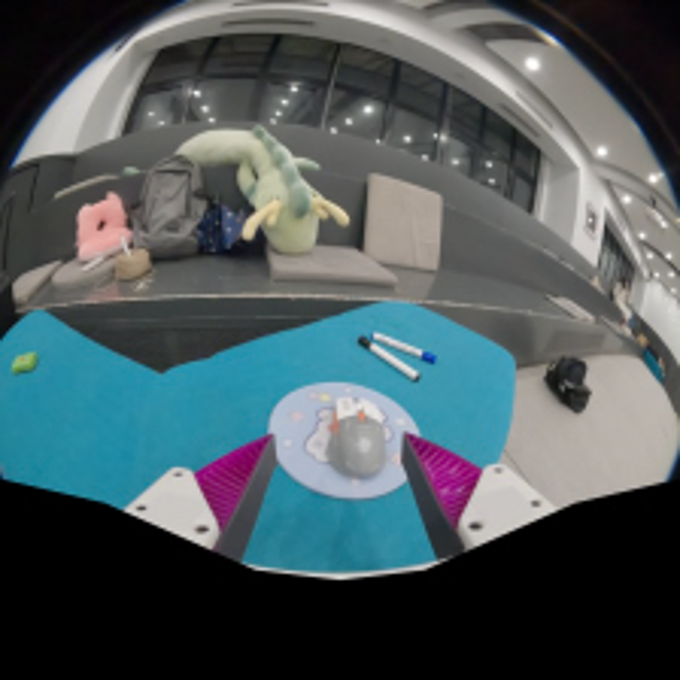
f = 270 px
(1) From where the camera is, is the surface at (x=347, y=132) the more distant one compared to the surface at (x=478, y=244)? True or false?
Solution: True
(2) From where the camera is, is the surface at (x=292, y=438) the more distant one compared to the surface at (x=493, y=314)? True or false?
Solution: False
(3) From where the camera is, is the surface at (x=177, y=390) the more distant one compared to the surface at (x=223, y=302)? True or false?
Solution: False
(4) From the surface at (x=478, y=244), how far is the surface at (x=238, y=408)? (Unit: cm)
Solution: 176.1
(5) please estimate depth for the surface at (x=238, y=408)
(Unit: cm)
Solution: 32.5
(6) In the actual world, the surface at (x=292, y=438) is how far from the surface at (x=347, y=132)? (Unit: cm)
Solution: 282.9
